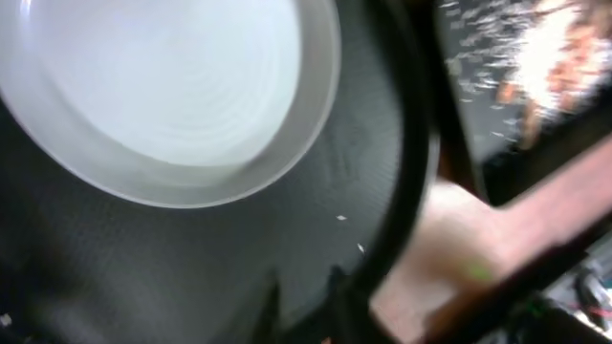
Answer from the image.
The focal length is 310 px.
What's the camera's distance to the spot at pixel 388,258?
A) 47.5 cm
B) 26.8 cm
B)
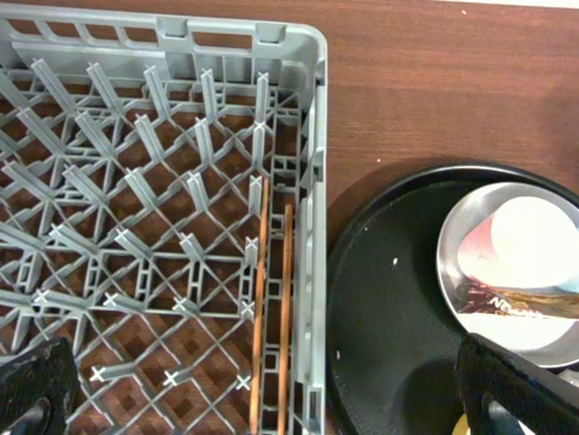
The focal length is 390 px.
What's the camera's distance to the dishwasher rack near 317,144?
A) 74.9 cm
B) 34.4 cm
B)
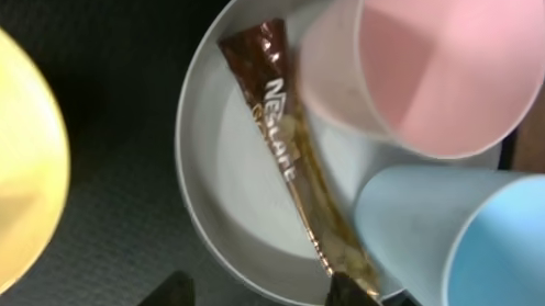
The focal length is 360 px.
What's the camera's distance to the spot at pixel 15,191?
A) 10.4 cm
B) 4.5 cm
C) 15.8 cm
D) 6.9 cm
C)
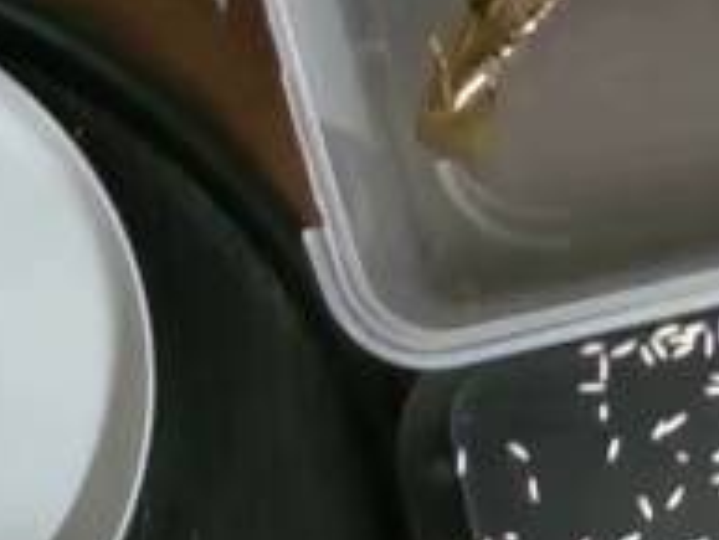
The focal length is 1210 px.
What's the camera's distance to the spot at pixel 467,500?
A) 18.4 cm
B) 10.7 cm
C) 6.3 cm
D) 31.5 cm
D)
